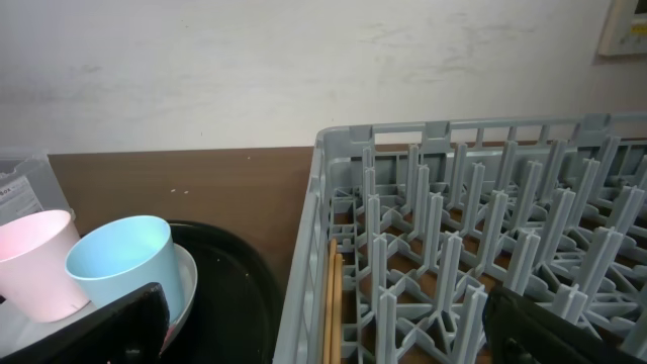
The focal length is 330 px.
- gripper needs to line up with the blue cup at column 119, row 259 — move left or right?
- Left
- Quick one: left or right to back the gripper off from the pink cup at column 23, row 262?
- Right
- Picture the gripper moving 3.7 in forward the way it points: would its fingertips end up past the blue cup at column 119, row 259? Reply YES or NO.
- NO
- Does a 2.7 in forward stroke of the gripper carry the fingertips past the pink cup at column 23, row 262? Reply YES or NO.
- NO
